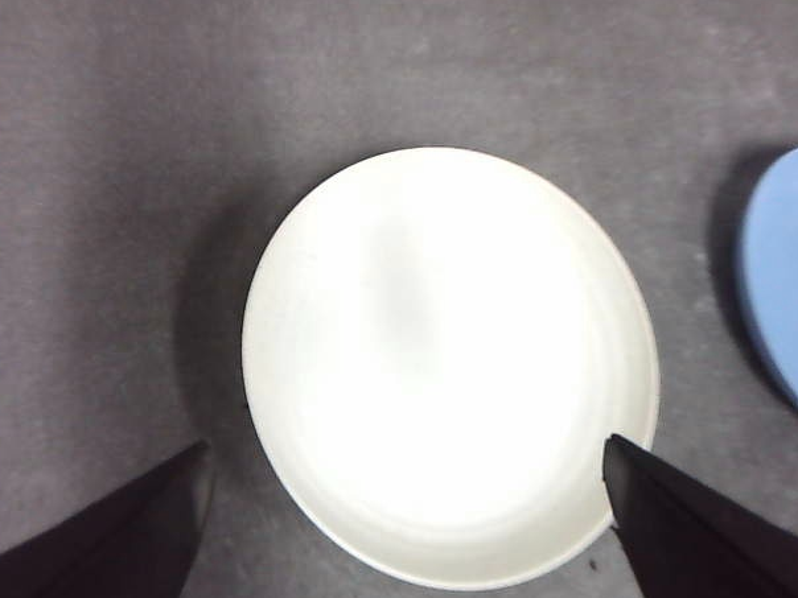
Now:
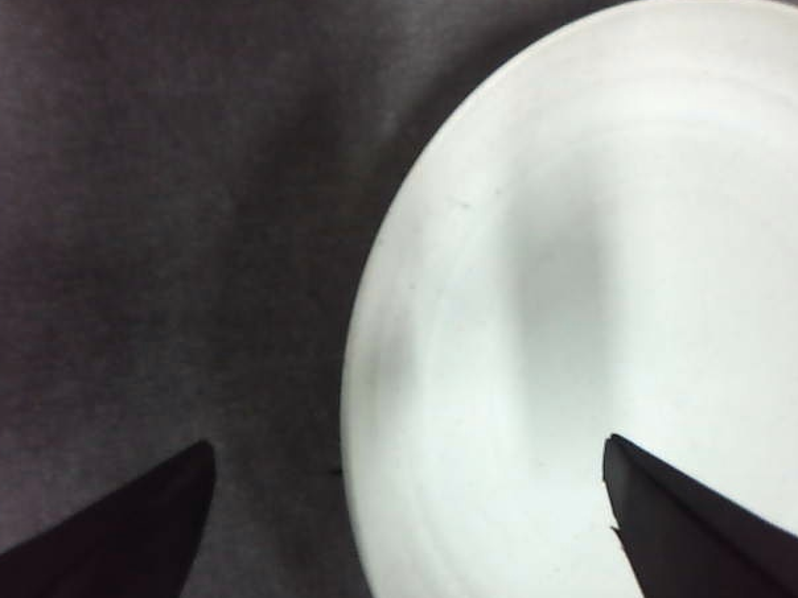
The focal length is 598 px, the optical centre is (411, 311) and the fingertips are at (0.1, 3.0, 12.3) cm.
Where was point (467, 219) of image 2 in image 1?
[314, 266]
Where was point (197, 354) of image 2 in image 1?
[166, 341]
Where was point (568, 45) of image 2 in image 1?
[374, 168]
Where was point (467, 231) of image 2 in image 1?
[315, 273]
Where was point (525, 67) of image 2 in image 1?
[345, 178]
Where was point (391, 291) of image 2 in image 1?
[268, 309]
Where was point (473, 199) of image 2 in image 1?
[317, 254]
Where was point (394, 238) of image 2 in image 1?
[268, 273]
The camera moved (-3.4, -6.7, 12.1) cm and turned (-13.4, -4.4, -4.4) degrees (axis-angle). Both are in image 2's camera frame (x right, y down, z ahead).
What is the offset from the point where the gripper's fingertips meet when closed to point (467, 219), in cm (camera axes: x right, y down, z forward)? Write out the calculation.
Same point in image 1: (314, 266)
Lens distortion: small
With the camera's turn undone = (314, 266) rotated by (13.4, 4.4, 4.4) degrees = (367, 115)
Parallax in y = 115 - 219 = -104 px
Pixels from centre = 115 - 311 = -196 px
Depth = (focal length * move down - pixels from centre * move ahead) / parallax = (598 * (-6.7) - (-196) * 12.1) / (-104) = (-4006.6 - (-2371.6)) / (-104) = -1635 / (-104) = 15.7 cm
Right of the camera = (x - centre x) * depth / focal length = (467 - 411) * 15.7 / 598 = 1.5 cm
Down from the camera = (y - centre y) * depth / focal length = (219 - 311) * 15.7 / 598 = -2.4 cm
Offset = (right, down, depth) - fingertips = (1.5, -2.4, 15.7) - (0.1, 3.0, 12.3) = (1.4, -5.4, 3.4) cm
Would the fingertips close on that exact spot? no
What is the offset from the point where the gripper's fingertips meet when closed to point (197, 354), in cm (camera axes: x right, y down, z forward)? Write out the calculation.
Same point in image 1: (166, 341)
Lens distortion: small
With the camera's turn undone = (166, 341) rotated by (13.4, 4.4, 4.4) degrees = (218, 184)
Parallax in y = 184 - 354 = -170 px
Pixels from centre = 184 - 311 = -127 px
Depth = (focal length * move down - pixels from centre * move ahead) / parallax = (598 * (-6.7) - (-127) * 12.1) / (-170) = (-4006.6 - (-1536.7)) / (-170) = -2469.9 / (-170) = 14.5 cm
Right of the camera = (x - centre x) * depth / focal length = (197 - 411) * 14.5 / 598 = -5.2 cm
Down from the camera = (y - centre y) * depth / focal length = (354 - 311) * 14.5 / 598 = 1.0 cm
Offset = (right, down, depth) - fingertips = (-5.2, 1.0, 14.5) - (0.1, 3.0, 12.3) = (-5.3, -2.0, 2.2) cm
Would the fingertips close on that exact spot? no
